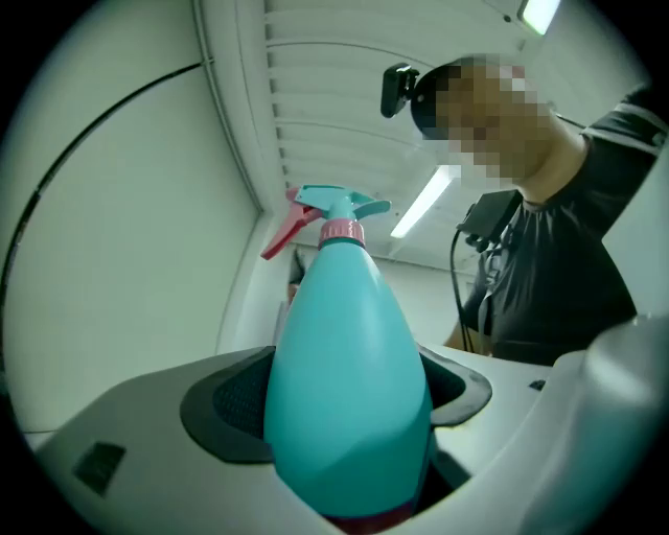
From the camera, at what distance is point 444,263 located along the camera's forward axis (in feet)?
10.237

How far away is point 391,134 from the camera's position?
4.083ft

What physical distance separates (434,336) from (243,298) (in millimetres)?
3318

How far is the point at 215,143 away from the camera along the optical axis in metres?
0.912

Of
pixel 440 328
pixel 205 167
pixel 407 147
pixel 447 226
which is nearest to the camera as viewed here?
pixel 205 167

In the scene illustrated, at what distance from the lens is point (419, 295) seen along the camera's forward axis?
9.839ft

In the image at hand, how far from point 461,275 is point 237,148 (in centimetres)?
457.6

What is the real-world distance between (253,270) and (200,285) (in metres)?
0.700

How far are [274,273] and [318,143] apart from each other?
77.99 inches

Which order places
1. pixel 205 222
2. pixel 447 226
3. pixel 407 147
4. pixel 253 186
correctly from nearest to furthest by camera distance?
1. pixel 205 222
2. pixel 407 147
3. pixel 253 186
4. pixel 447 226

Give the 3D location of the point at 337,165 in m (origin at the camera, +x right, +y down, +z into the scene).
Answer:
(-0.028, -1.197, 1.686)

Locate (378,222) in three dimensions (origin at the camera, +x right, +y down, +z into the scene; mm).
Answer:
(654, -744, 2536)

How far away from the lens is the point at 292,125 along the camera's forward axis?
49.30 inches

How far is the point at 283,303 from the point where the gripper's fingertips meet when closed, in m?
2.766

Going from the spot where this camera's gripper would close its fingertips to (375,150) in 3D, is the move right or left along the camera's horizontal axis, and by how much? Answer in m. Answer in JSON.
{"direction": "right", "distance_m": 0.378}

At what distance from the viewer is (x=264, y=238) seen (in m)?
1.979

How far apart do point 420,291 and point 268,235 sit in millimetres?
2979

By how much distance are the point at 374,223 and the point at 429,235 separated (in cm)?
102.2

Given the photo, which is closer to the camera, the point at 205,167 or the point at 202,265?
the point at 205,167

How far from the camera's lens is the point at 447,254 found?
300.5cm

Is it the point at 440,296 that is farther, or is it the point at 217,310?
the point at 440,296

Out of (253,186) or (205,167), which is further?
(253,186)

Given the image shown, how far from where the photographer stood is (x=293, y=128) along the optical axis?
1.273 m

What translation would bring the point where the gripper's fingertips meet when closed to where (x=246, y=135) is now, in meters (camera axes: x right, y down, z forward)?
(-0.845, -1.236, 0.946)

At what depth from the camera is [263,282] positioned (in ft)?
7.029

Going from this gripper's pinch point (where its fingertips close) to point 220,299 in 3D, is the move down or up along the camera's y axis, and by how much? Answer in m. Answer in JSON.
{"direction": "down", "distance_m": 0.296}

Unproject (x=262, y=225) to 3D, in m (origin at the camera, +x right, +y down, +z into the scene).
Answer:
(-1.058, -0.576, 2.029)
